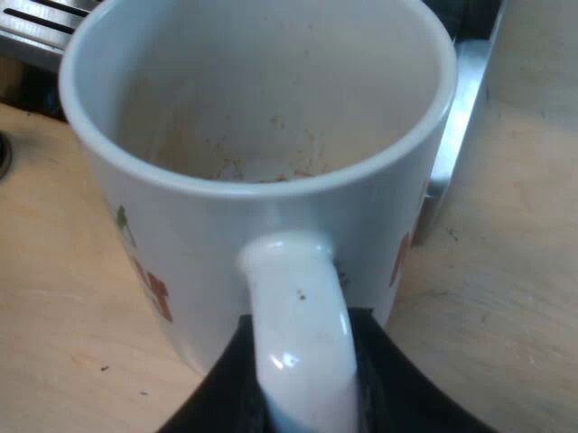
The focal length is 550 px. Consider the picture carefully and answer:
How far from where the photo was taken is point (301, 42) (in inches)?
6.07

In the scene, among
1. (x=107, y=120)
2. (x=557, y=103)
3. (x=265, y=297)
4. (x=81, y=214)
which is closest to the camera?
(x=265, y=297)

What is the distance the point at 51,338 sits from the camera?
313 mm

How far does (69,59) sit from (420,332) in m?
0.253

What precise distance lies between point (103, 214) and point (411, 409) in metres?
0.312

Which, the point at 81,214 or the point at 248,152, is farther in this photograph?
the point at 81,214

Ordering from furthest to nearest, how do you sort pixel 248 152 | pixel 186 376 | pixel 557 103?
pixel 557 103 > pixel 186 376 > pixel 248 152

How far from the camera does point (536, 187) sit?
1.205ft

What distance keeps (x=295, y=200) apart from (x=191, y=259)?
30 mm

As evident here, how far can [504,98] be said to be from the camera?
0.404 meters

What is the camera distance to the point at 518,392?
30.2 centimetres

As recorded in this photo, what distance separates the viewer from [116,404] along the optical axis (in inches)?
11.65

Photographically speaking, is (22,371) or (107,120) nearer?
(107,120)

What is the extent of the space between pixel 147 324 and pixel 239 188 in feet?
0.790

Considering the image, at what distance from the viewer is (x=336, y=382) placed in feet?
0.276

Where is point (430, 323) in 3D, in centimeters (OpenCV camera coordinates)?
(7.7, 5.6, 32.1)

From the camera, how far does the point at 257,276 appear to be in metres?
0.100

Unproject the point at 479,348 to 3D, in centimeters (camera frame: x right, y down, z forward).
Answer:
(10.3, 6.9, 31.4)

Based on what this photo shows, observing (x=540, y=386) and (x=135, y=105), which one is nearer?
(x=135, y=105)

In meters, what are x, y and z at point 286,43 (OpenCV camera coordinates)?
(-0.003, -0.051, 0.155)

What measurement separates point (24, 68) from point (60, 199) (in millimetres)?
83

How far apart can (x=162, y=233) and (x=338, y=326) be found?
0.043 metres

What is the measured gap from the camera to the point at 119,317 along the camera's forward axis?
1.048ft
